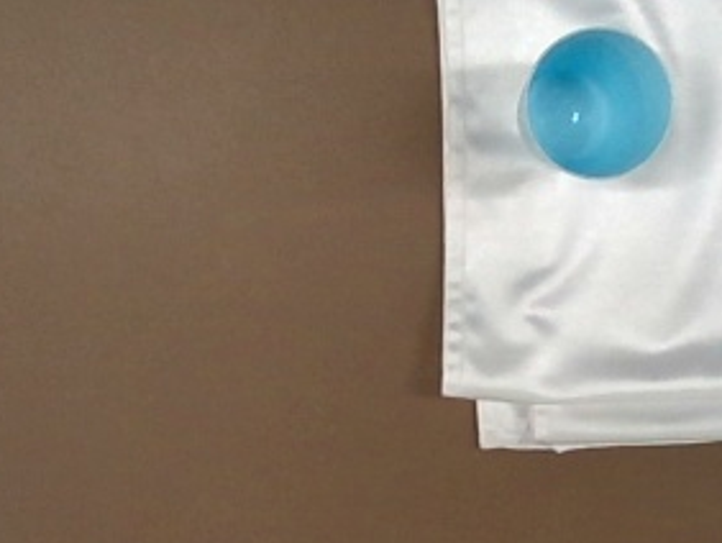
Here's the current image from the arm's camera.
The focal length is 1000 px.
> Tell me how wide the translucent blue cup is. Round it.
3 inches
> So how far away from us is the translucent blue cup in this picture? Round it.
19 inches
